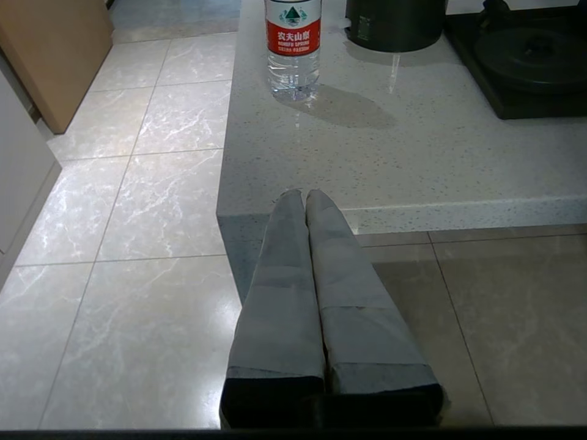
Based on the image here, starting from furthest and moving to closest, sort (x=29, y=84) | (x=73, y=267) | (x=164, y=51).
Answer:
1. (x=164, y=51)
2. (x=29, y=84)
3. (x=73, y=267)

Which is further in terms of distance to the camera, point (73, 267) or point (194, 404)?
point (73, 267)

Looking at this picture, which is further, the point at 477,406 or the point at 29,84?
the point at 29,84

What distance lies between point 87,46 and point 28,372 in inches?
74.76

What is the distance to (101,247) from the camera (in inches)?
56.84

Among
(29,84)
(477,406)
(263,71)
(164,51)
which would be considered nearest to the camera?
(263,71)

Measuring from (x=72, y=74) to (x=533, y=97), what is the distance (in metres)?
2.269

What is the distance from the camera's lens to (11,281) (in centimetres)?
135.1

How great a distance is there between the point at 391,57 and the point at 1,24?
1.731 metres

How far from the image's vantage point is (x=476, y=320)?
120.4cm

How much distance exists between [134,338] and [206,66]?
5.620 ft

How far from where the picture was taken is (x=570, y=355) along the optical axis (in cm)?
112.8

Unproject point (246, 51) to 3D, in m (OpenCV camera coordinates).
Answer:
(-0.072, -0.257, 0.599)

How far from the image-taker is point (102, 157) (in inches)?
70.90

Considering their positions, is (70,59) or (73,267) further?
(70,59)

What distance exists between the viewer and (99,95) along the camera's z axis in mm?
2185

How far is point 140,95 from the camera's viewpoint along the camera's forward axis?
216.3 centimetres

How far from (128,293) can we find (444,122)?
1172 millimetres

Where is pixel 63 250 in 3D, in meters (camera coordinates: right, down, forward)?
(-0.872, 0.114, 1.441)

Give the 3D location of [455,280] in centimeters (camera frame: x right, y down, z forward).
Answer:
(51.4, 19.5, 129.6)

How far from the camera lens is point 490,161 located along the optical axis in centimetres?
41.5

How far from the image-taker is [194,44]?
2.525m

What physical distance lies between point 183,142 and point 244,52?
1332 millimetres
